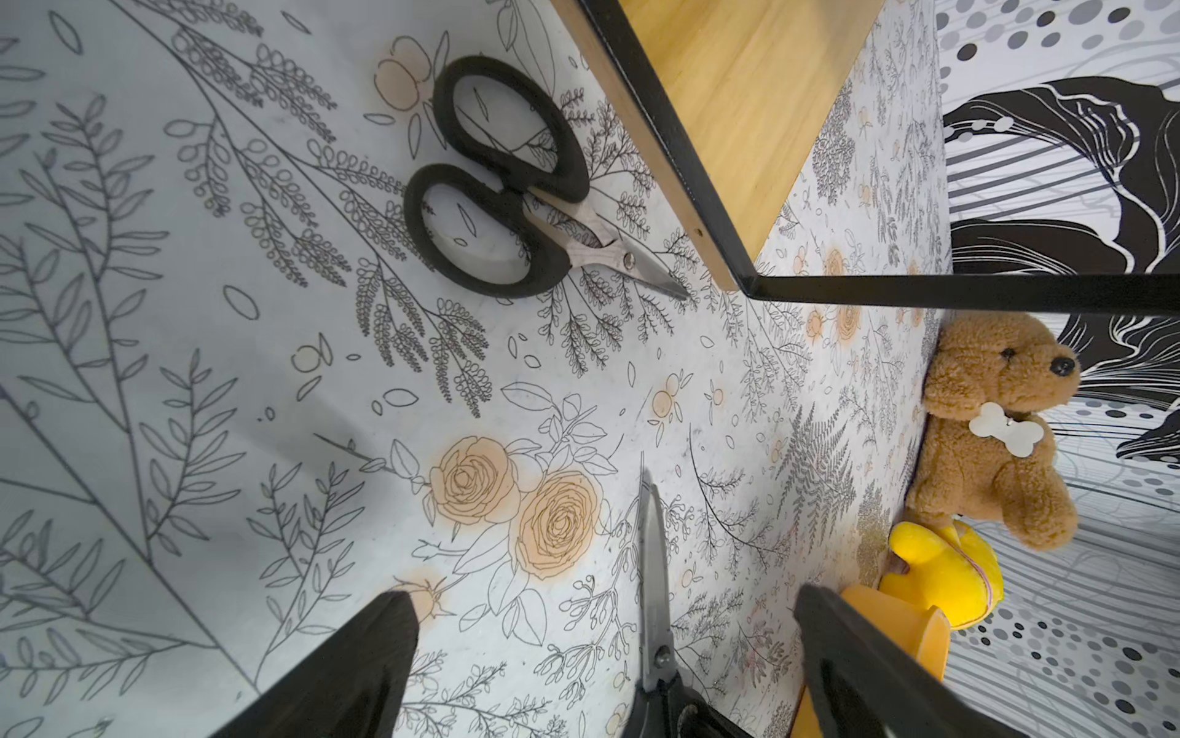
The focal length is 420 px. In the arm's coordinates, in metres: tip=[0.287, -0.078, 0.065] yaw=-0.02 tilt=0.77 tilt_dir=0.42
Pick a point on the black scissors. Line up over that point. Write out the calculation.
Black scissors: at (559, 188)
Going straight down, the gripper lands at: (487, 514)
Gap right in the image ~ 0.026 m
Gap up in the image ~ 0.098 m
Image right, in the arm's axes = (cos(yaw), sin(yaw)) = (cos(-0.02), sin(-0.02)) = (1.000, -0.020)
Image up, in the arm's axes = (-sin(yaw), cos(yaw)) = (0.020, 1.000)
Move = gap right * image right + gap up * image up = 0.026 * (1.000, -0.020) + 0.098 * (0.020, 1.000) = (0.028, 0.097) m
New position = tip + move = (0.287, -0.078) + (0.028, 0.097) = (0.315, 0.019) m
Length of the move = sqrt(0.028**2 + 0.097**2) = 0.101 m
Already lined up (within 0.02 m)? 0.101 >= 0.02, so no
